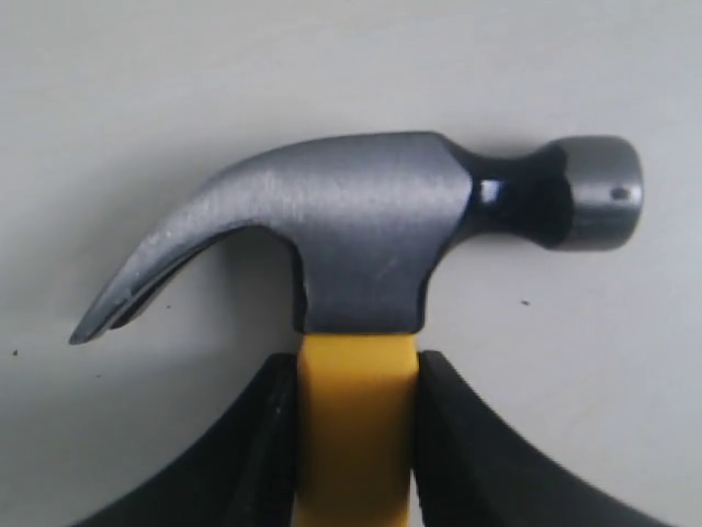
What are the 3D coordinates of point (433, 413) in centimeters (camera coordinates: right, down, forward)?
(1.5, 3.0, 9.4)

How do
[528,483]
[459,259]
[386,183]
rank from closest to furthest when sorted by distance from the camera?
1. [528,483]
2. [386,183]
3. [459,259]

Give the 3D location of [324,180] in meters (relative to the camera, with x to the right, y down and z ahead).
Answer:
(-0.004, -0.010, 0.091)

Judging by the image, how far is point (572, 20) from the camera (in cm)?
12.8

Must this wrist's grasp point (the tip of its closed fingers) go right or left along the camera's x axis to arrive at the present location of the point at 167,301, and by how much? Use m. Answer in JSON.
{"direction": "left", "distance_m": 0.045}

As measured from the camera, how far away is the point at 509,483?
70mm

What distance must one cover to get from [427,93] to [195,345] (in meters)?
0.081

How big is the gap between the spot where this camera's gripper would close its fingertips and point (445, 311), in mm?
28

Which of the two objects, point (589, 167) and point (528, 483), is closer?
point (528, 483)

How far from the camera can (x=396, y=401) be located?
100 millimetres

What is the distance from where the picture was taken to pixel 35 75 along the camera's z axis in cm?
13.0

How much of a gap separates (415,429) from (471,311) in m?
0.033

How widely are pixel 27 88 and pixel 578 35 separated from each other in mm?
131

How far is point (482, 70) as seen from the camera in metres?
0.128

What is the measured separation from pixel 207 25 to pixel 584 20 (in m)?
0.089

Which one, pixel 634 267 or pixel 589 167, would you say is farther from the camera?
pixel 634 267

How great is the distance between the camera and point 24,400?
5.20 inches

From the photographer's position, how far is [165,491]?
6.8 centimetres

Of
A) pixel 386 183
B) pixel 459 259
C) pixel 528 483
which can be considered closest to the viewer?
pixel 528 483

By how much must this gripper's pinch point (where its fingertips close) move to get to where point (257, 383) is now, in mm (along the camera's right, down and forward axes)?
(-19, -7, -20)

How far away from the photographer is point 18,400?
13.2 cm

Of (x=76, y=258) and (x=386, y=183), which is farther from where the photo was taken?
(x=76, y=258)

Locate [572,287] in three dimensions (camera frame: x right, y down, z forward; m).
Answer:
(0.053, 0.011, 0.128)

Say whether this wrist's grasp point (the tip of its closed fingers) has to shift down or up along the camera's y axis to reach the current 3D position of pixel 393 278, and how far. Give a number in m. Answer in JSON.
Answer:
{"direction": "up", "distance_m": 0.027}

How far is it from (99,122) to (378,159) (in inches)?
3.01

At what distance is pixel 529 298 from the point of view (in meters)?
0.128
